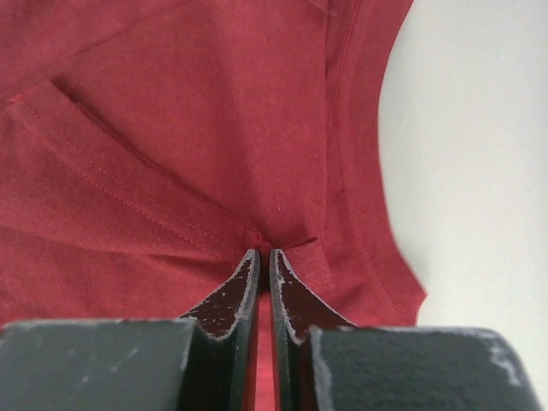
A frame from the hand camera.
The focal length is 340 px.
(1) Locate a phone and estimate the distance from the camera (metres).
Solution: not in frame
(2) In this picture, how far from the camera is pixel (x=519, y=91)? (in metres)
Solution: 0.180
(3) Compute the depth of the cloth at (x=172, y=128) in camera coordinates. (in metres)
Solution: 0.165
